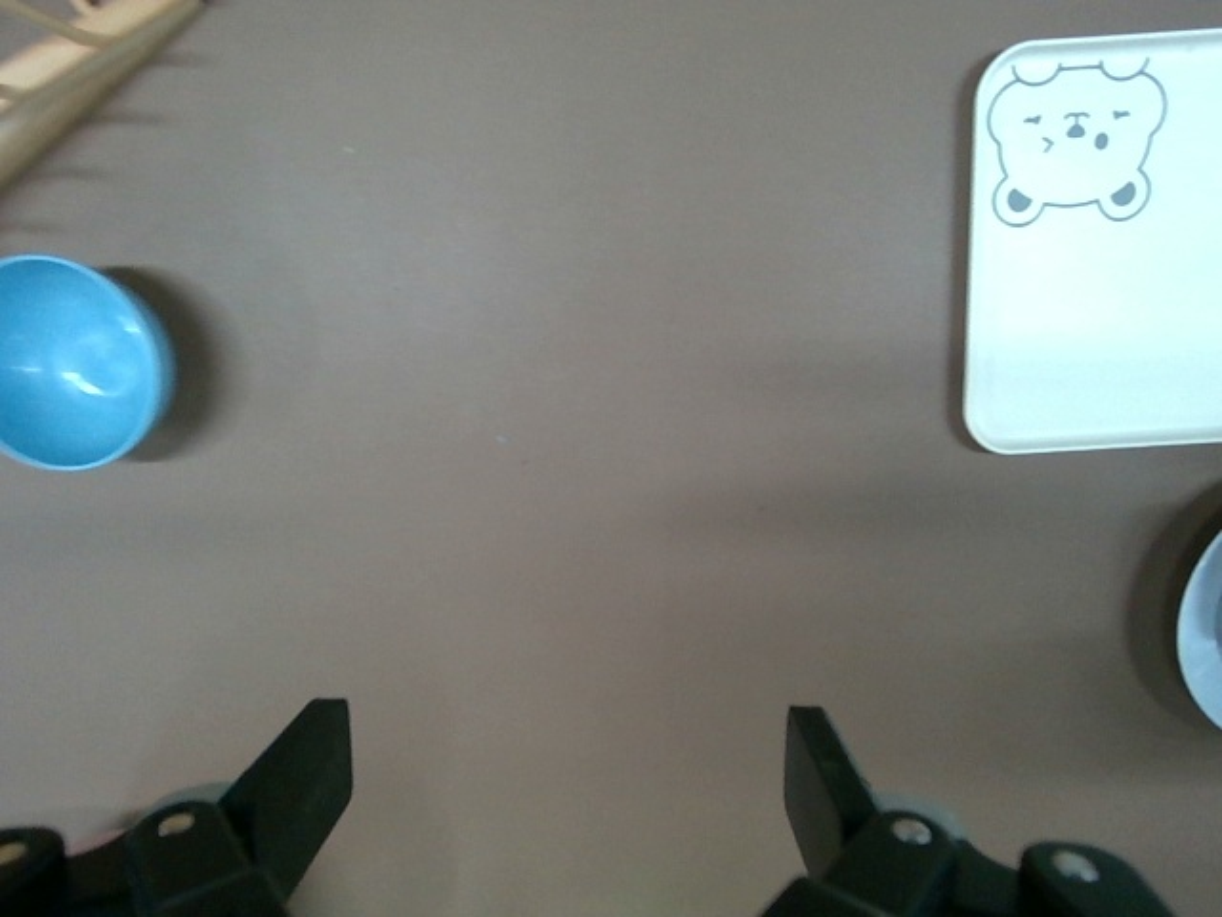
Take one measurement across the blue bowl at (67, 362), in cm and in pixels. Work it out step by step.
Actual span ≈ 13.1 cm
Edge pixels: (86, 266), (86, 469)
Span in the image = 469 − 266 = 203 px
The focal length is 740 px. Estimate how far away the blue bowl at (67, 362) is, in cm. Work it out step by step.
Depth = focal length × actual span ÷ span in the image = 740 × 13.1 ÷ 203 = 47.8 cm
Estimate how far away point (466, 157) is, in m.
0.490
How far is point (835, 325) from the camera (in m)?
0.512
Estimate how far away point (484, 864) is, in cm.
59.7
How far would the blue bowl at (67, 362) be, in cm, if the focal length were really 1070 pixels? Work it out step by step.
Depth = focal length × actual span ÷ span in the image = 1070 × 13.1 ÷ 203 = 69.0 cm
